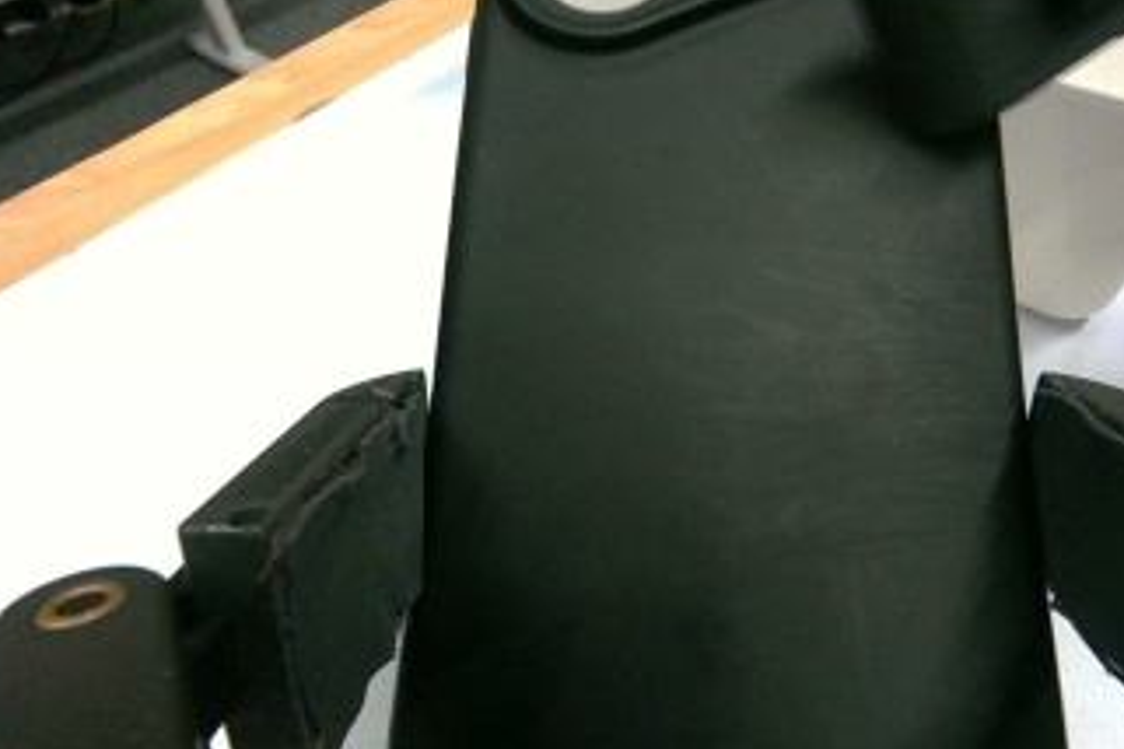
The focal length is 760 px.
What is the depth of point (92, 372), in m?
0.284
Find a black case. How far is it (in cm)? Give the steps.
Pixel: (730, 614)
Opposite edges: (435, 392), (1020, 392)
Span in pixels = 1020 - 435 = 585 px
Physical span: about 7.5 cm
Depth = focal length * physical span / span in pixels = 760 * 7.5 / 585 = 9.7 cm
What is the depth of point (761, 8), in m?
0.116
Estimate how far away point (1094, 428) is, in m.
0.084
